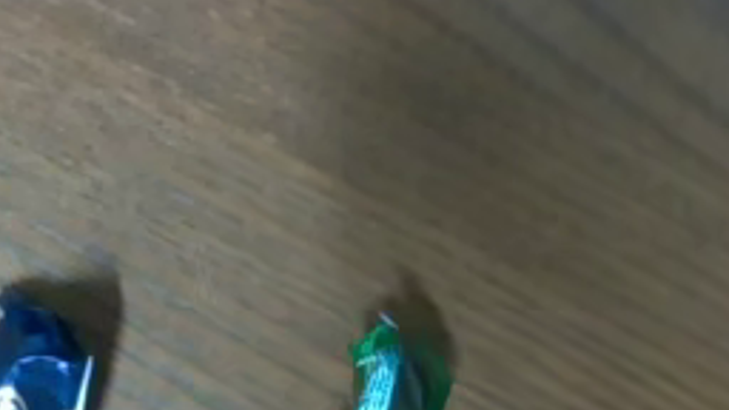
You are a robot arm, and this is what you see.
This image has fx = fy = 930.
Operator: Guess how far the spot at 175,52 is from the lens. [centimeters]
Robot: Approx. 27.1 cm
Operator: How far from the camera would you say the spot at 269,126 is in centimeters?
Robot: Approx. 27.5 cm
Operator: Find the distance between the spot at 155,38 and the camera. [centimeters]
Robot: Approx. 27.0 cm
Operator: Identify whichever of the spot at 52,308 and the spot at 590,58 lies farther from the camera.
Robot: The spot at 590,58
